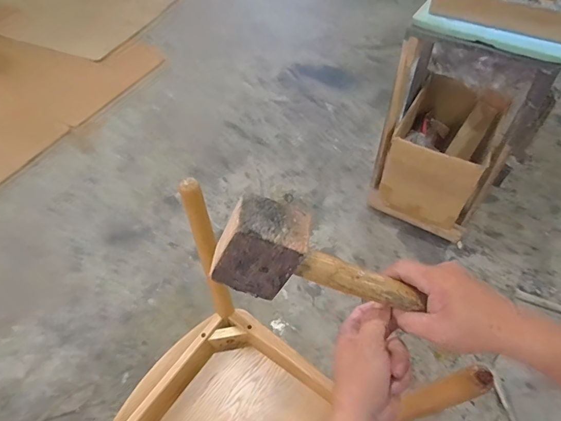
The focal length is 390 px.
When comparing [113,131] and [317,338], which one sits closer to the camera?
[317,338]

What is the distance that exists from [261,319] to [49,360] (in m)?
0.782

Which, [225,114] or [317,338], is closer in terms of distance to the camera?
[317,338]

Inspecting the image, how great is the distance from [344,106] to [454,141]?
72.1cm

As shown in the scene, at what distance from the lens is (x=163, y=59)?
2.495 m

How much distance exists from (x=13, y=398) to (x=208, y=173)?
115.1 cm

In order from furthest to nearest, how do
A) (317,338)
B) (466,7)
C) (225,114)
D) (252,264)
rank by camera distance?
(225,114) > (317,338) > (466,7) > (252,264)

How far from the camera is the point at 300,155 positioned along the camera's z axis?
6.451ft

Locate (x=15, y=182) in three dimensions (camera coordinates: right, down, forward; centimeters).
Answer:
(-125.3, -13.3, 185.0)

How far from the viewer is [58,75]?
2.474 metres

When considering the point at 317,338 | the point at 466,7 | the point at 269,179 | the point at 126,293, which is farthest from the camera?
the point at 269,179

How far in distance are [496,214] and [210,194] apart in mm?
1261

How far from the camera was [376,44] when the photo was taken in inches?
101.68

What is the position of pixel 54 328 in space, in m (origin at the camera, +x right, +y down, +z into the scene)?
(-0.866, 0.451, 1.498)

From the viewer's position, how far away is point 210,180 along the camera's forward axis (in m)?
1.892

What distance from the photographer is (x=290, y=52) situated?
8.343ft

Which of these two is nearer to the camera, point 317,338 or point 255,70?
point 317,338

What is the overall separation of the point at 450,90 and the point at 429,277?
4.295 feet

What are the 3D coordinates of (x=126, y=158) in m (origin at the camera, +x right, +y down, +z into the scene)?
(-0.797, -0.267, 2.020)

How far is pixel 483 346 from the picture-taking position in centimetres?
34.6

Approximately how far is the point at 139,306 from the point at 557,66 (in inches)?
59.89

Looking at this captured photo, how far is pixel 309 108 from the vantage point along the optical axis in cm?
217.0

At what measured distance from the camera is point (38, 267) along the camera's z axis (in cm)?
159.9
